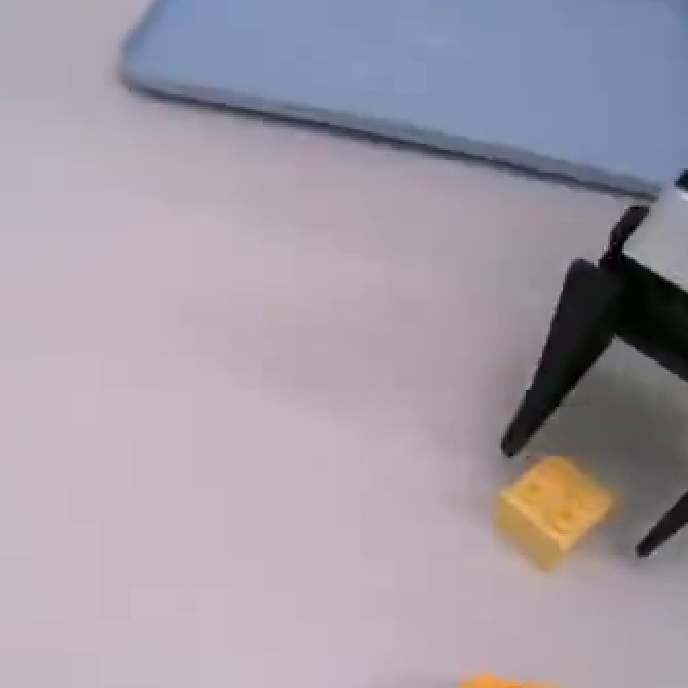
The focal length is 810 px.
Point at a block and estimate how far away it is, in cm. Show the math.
Position in the image: (553, 506)
Opposite edges: (515, 543), (585, 473)
Size in pixels = √((585 − 515)² + (543 − 473)²) = 99 px
Actual size ≈ 4.0 cm
Distance = focal length × actual size / size in pixels = 810 × 4.0 / 99 = 32.7 cm
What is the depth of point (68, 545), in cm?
30.6
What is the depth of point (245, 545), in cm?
31.2
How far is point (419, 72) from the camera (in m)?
0.525
